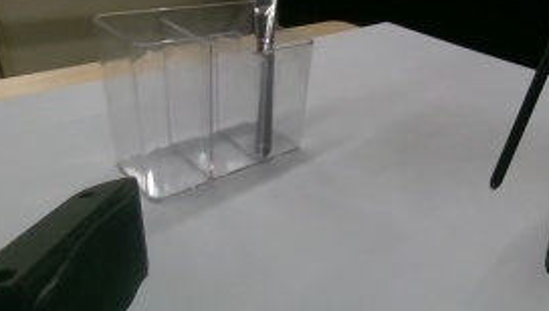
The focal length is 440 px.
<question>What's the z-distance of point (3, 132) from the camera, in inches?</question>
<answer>13.2</answer>
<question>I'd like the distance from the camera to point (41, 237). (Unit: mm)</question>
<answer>71</answer>
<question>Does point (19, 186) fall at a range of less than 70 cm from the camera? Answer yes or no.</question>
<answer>yes</answer>
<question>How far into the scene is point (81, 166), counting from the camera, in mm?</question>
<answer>304</answer>
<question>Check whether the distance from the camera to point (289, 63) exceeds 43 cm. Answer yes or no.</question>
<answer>no</answer>
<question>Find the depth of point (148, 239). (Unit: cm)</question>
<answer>24.9</answer>
